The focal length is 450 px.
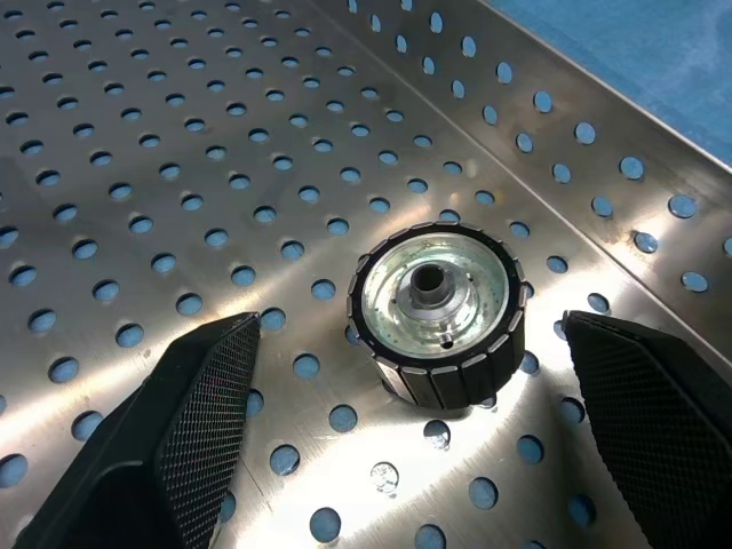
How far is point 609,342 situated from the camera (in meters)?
0.084

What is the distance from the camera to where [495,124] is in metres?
0.147

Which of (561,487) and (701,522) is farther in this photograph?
(561,487)

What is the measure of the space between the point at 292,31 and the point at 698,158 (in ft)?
0.507

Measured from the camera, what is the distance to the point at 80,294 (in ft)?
0.396

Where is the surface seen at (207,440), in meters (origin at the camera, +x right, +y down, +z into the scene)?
(-0.025, 0.027, 0.073)

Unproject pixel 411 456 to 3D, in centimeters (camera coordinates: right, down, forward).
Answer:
(1.2, 4.1, 10.2)

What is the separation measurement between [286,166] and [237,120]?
0.029 metres

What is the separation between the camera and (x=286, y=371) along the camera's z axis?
0.367 feet

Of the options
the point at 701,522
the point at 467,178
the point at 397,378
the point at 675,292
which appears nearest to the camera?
the point at 701,522

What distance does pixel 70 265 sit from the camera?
12.5 cm

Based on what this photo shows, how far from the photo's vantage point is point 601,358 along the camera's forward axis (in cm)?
8.6

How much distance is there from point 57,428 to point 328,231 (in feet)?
0.273

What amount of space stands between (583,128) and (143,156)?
0.445 ft

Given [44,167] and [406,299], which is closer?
[406,299]

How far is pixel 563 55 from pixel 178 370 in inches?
4.88

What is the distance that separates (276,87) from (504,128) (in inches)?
3.33

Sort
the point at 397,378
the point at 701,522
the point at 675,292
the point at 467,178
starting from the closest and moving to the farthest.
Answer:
the point at 701,522
the point at 397,378
the point at 675,292
the point at 467,178

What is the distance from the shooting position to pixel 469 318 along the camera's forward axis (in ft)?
0.303

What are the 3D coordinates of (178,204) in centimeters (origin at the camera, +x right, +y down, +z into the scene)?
(-5.5, -2.2, 13.8)

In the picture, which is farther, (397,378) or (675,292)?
(675,292)

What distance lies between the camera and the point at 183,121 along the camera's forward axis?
15.8 centimetres

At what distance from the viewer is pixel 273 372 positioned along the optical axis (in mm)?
111
